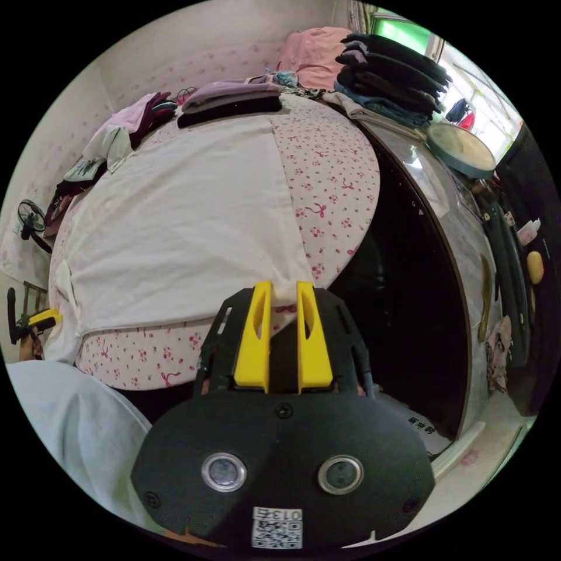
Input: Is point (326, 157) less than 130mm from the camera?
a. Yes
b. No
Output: b. No
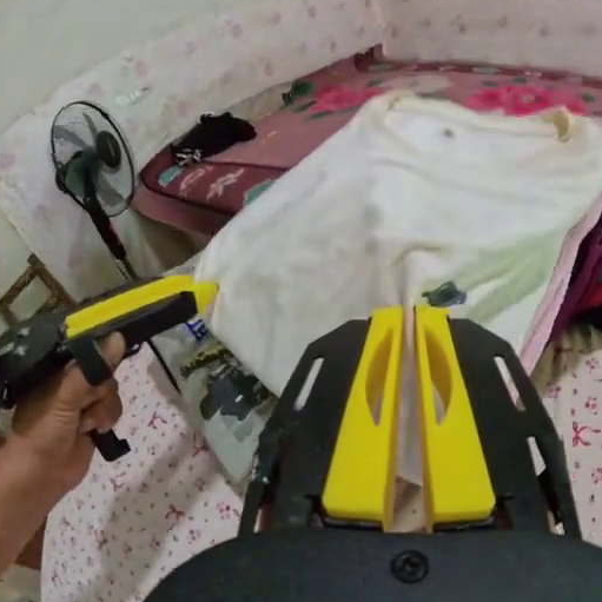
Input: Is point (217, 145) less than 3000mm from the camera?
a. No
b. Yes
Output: b. Yes
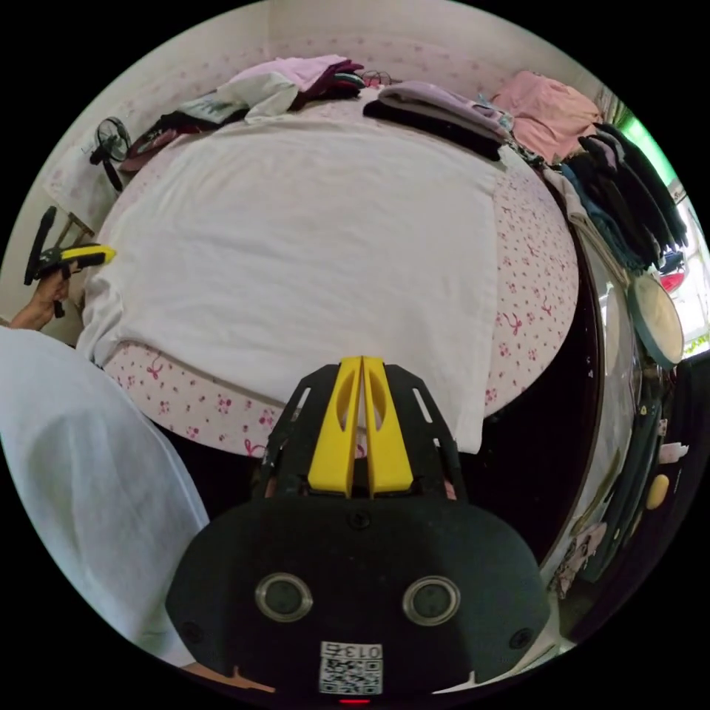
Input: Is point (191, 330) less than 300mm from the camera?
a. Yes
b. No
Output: a. Yes
